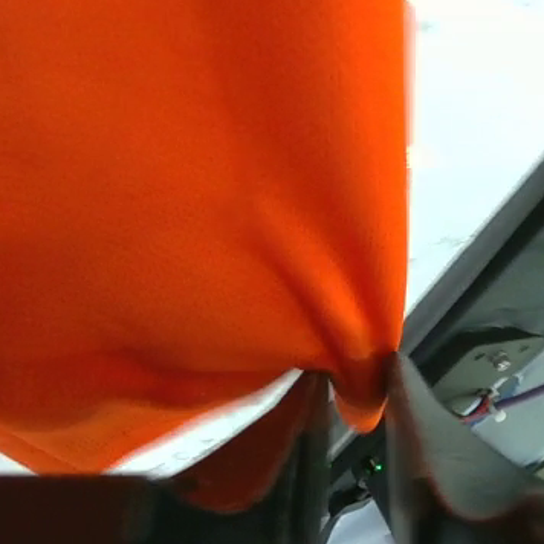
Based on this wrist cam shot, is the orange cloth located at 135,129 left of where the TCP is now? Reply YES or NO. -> YES
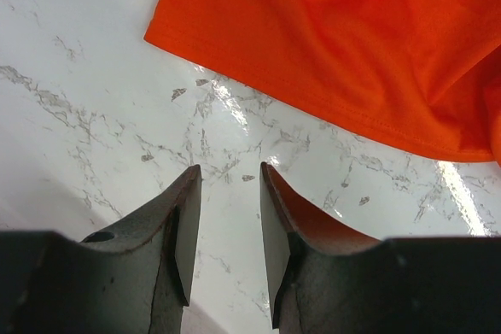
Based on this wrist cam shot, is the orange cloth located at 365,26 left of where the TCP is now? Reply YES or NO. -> NO
